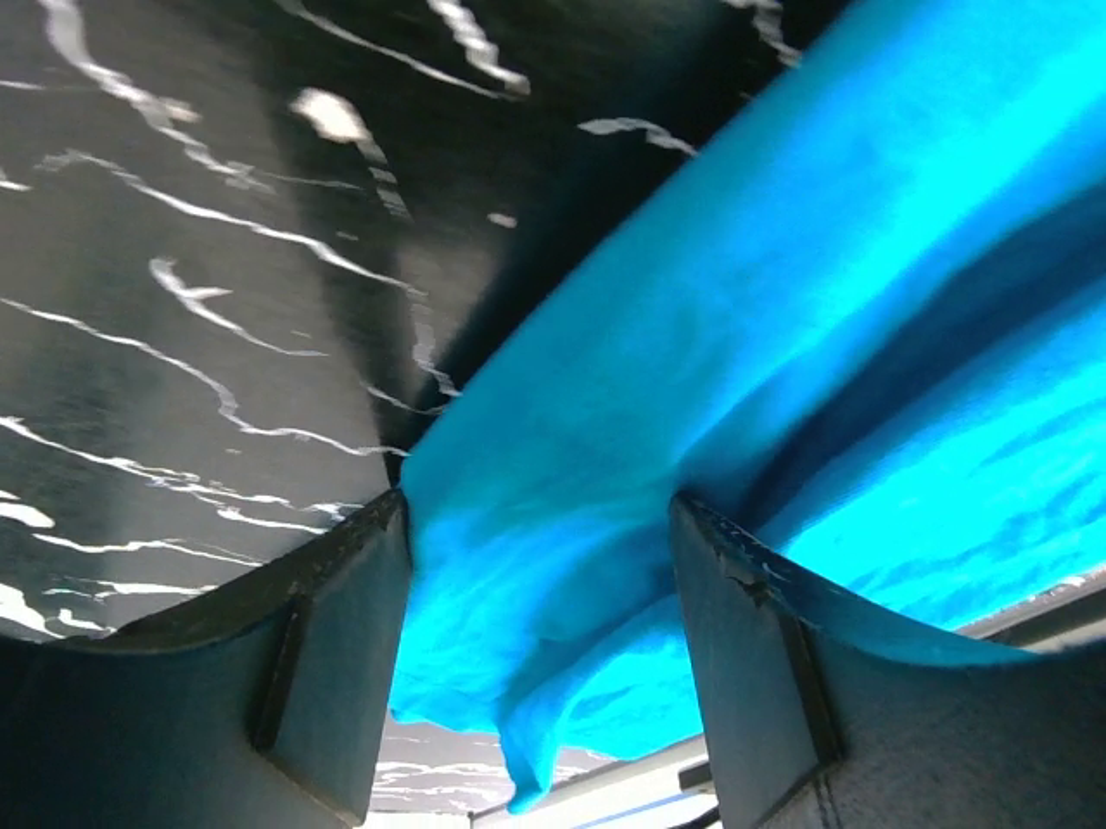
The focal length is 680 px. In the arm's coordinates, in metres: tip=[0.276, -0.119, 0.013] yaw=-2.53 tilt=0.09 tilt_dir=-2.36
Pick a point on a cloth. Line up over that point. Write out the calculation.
Cloth: at (839, 337)
Where the gripper would land: (546, 508)
Gap right in the image ~ 0.052 m
Gap up in the image ~ 0.046 m
Image right, in the arm's axes = (cos(yaw), sin(yaw)) = (cos(-2.53), sin(-2.53)) = (-0.819, -0.574)
Image up, in the arm's axes = (-sin(yaw), cos(yaw)) = (0.574, -0.819)
Move = gap right * image right + gap up * image up = 0.052 * (-0.819, -0.574) + 0.046 * (0.574, -0.819) = (-0.016, -0.068) m
Target = tip + move = (0.276, -0.119) + (-0.016, -0.068) = (0.260, -0.187) m
Length of the move = sqrt((-0.016)**2 + (-0.068)**2) = 0.070 m
Lined up to begin with (within 0.02 m)? 0.070 >= 0.02, so no
